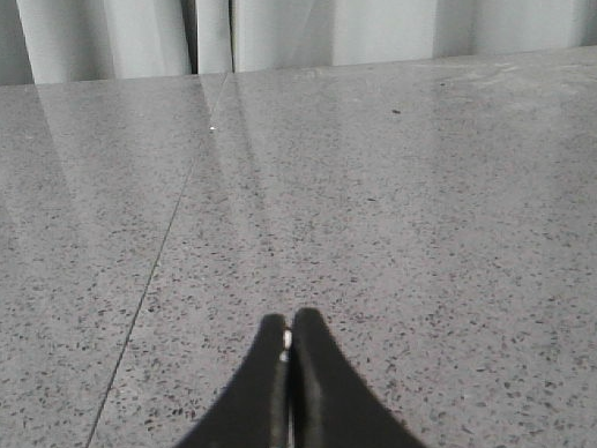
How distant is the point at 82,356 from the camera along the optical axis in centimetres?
24.2

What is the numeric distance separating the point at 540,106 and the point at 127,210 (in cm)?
35.3

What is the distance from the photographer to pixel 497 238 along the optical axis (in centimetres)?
30.6

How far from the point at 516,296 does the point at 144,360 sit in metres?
0.165

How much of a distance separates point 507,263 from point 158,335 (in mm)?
170

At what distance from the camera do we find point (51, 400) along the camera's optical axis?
0.726 feet

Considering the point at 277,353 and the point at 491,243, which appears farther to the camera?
the point at 491,243

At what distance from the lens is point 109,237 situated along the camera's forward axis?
332 mm

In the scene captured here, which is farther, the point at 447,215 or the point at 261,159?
the point at 261,159

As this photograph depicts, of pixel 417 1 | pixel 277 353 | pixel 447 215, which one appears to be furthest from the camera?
pixel 417 1

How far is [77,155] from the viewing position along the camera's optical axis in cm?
45.5

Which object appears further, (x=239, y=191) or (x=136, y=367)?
(x=239, y=191)

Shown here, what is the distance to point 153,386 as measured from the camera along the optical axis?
8.84 inches

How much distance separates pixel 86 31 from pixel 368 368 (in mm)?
591

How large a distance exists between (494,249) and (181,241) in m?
0.169

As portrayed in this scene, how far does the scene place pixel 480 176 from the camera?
375 millimetres

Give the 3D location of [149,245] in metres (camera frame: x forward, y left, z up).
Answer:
(0.320, 0.084, -0.012)

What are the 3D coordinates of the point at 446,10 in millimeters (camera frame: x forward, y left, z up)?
(643, -168, 242)

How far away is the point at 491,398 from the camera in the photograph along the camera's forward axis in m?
0.210

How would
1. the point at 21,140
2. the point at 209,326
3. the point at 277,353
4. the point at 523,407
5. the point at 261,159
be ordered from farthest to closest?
1. the point at 21,140
2. the point at 261,159
3. the point at 209,326
4. the point at 523,407
5. the point at 277,353

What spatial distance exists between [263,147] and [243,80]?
21.4 centimetres

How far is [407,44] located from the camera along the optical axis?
2.170ft

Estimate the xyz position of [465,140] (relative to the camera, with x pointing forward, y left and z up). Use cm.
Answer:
(43.2, -12.7, 6.4)
